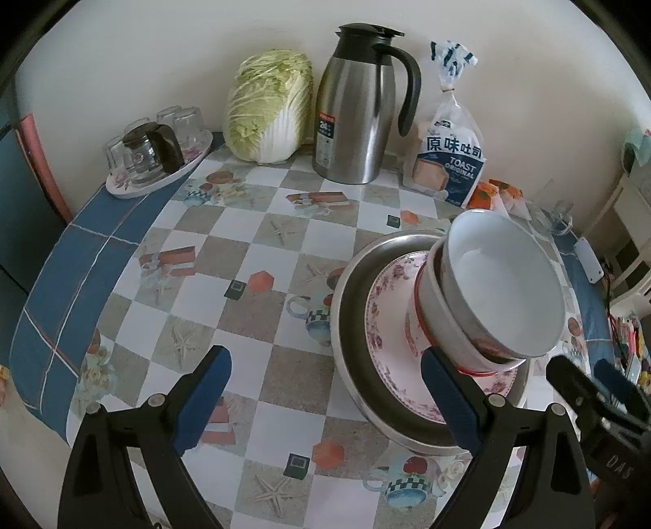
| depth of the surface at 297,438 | 8 inches |
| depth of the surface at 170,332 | 9 inches |
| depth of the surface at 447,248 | 5 inches |
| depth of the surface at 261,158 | 15 inches |
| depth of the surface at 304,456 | 7 inches |
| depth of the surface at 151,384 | 8 inches |
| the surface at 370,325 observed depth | 8 inches |
